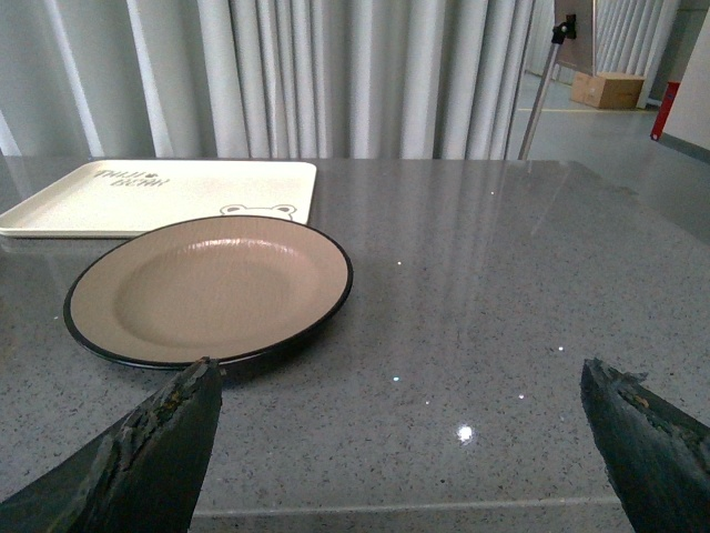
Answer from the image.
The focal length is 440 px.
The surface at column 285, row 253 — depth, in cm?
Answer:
Close to 43.3 centimeters.
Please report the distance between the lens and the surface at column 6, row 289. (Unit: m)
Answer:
Maybe 0.428 meters.
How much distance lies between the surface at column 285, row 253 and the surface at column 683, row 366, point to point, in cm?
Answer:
About 35.2 centimeters, straight-line.
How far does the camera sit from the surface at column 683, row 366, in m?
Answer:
Its depth is about 0.346 meters.
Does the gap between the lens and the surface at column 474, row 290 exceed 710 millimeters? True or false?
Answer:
False
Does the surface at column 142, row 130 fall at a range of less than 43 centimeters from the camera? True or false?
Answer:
False
